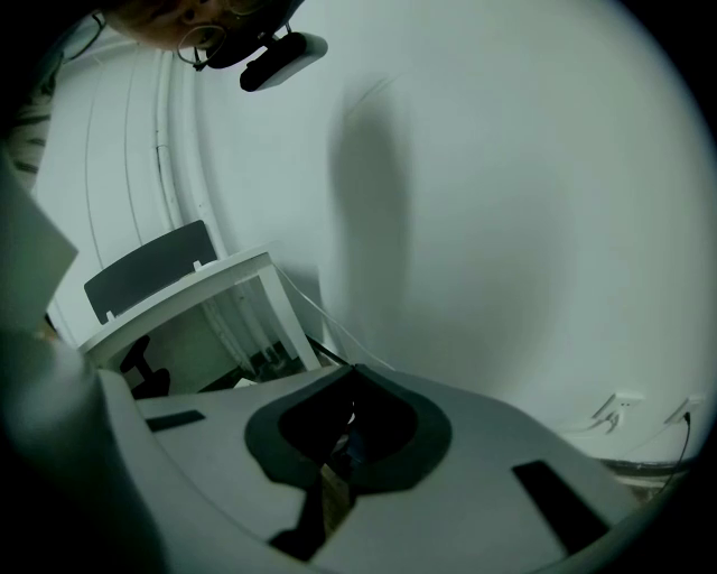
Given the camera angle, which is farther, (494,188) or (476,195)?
(476,195)

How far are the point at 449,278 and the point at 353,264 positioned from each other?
0.823 feet

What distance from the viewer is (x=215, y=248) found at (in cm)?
74.6

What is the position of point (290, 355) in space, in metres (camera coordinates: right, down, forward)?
(-0.425, 0.456, 1.023)

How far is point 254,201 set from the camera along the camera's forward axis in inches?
28.15

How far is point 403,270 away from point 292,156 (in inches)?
18.41

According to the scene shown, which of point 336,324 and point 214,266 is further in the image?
point 336,324

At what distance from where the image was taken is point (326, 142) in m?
0.33

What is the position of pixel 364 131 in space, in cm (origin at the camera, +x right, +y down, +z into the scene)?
(1.6, -29.1, 25.7)

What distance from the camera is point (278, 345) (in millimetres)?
1086

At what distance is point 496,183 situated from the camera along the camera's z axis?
0.17 metres

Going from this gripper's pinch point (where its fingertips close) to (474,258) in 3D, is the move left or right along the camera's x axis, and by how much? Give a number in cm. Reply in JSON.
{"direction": "right", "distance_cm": 20.0}

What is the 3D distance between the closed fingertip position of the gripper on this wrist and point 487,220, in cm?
26.6

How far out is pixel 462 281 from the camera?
277 millimetres

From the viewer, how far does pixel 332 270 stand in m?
0.55

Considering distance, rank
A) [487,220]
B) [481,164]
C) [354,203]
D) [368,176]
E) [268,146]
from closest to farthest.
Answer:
1. [481,164]
2. [487,220]
3. [368,176]
4. [354,203]
5. [268,146]

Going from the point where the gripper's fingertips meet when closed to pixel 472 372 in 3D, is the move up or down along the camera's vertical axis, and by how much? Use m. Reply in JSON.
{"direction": "down", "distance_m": 0.157}

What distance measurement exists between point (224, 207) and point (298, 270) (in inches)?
27.43

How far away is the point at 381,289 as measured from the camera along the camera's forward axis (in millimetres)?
430

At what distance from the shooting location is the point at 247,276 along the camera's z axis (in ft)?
1.34

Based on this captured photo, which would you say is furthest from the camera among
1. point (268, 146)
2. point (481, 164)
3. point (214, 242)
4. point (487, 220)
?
point (214, 242)

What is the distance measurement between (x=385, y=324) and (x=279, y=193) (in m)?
0.59

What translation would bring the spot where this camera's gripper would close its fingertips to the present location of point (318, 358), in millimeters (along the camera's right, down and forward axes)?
(-230, 407, 914)

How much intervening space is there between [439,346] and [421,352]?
6.6 centimetres

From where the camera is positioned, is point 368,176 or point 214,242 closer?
point 368,176

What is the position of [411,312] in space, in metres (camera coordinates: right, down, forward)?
(0.132, 0.063, 0.393)

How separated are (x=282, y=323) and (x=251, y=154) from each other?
2.379 ft
